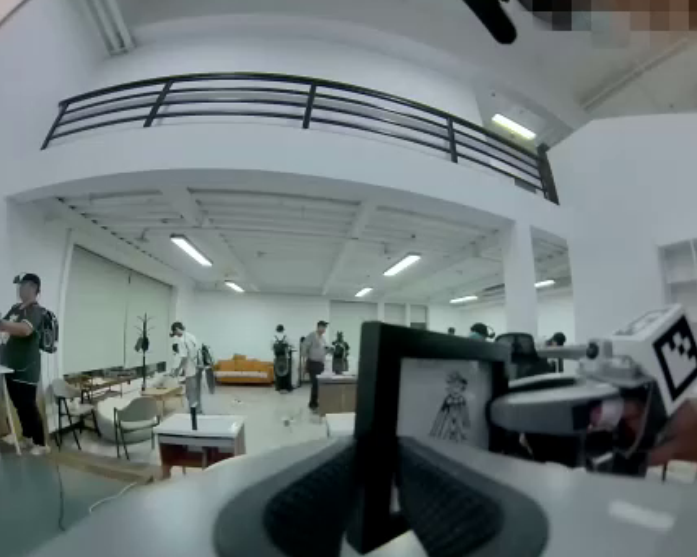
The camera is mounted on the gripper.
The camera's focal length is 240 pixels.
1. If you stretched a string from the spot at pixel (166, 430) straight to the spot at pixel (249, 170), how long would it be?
1.98 metres.
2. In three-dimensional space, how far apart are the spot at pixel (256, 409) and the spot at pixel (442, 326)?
4.49 metres.
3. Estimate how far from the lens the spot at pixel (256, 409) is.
4.18 metres.
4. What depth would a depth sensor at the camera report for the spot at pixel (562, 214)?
2.47 metres.
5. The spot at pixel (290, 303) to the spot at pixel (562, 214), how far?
5.85 metres.
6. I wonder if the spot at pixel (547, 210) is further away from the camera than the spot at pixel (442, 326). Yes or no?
No.
